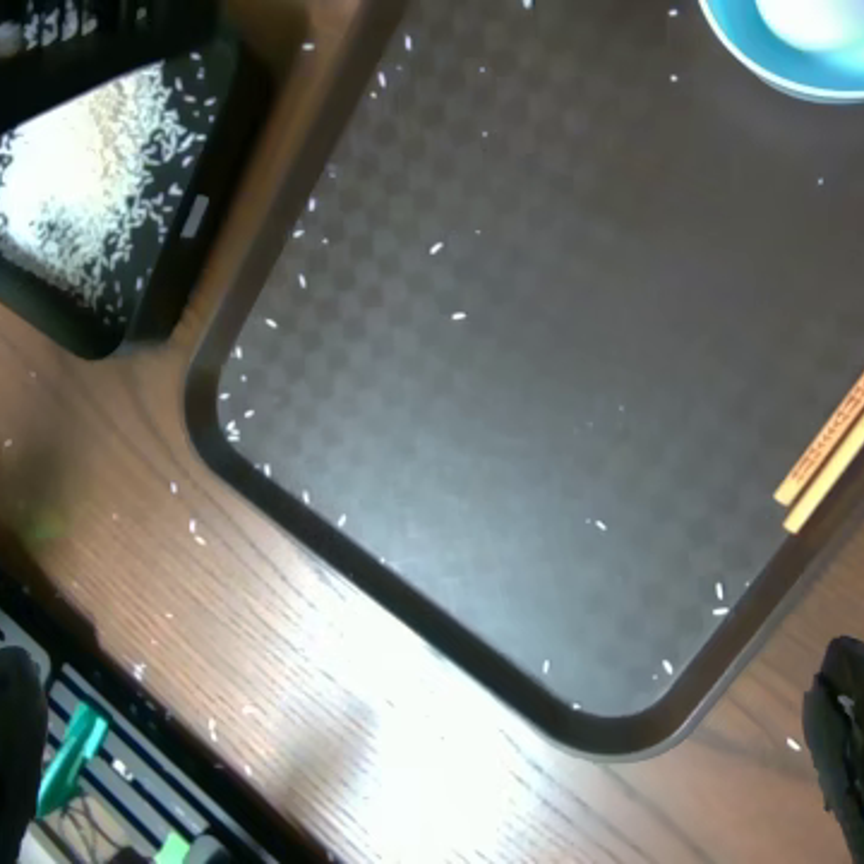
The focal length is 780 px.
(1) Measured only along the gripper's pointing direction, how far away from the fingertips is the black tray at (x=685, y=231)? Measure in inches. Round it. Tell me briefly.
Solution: The gripper's remaining advance to be level with the black tray at (x=685, y=231) is 10 in.
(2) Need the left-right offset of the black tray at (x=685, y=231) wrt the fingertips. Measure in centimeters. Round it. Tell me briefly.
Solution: Measured left/right from the fingertips, the black tray at (x=685, y=231) sits 11 cm to the right.
